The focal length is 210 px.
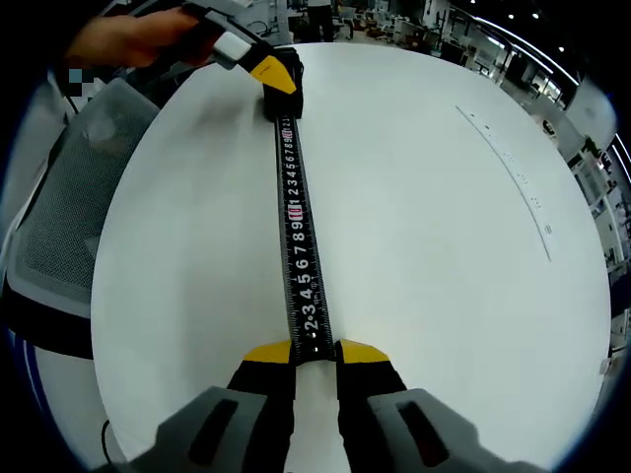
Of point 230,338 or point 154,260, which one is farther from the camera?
point 154,260

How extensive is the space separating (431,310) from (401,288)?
1.19 inches

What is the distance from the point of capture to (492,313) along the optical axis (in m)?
0.128

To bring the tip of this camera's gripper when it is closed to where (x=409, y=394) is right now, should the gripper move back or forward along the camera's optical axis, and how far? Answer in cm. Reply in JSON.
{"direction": "back", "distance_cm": 7.2}

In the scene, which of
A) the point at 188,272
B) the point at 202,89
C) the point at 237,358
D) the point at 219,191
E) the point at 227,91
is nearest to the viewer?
the point at 237,358

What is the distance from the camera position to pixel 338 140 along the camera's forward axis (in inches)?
7.86

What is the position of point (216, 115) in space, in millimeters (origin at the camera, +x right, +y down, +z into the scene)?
(-149, -184, 233)

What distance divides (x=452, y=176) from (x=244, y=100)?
11.93 inches

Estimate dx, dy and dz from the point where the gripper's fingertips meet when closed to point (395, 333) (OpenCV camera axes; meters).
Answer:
(0.049, 0.001, 0.003)

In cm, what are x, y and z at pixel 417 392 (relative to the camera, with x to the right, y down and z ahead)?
(3.5, 5.3, 5.4)

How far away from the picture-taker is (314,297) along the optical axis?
125 millimetres

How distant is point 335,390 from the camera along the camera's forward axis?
0.113 m

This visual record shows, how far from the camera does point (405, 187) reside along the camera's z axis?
17.6 centimetres

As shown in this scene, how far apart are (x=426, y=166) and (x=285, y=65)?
0.606 feet

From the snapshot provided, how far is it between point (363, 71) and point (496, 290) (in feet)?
1.355

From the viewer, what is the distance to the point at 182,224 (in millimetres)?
162

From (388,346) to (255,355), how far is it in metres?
0.089

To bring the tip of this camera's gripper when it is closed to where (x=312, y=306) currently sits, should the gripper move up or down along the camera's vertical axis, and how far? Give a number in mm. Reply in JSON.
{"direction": "up", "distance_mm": 24}

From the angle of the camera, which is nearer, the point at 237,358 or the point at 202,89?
the point at 237,358

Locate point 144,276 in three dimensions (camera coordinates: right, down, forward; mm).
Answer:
(-164, 31, 142)

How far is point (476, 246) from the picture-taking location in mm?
153

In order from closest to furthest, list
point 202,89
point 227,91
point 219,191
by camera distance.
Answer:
1. point 219,191
2. point 227,91
3. point 202,89

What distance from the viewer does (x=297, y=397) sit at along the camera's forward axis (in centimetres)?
11.1

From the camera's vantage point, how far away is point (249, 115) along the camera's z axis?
0.226 meters

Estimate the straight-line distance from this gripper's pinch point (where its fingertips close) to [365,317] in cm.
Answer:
3.0

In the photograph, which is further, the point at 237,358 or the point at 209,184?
the point at 209,184

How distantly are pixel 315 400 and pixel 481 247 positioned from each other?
0.189m
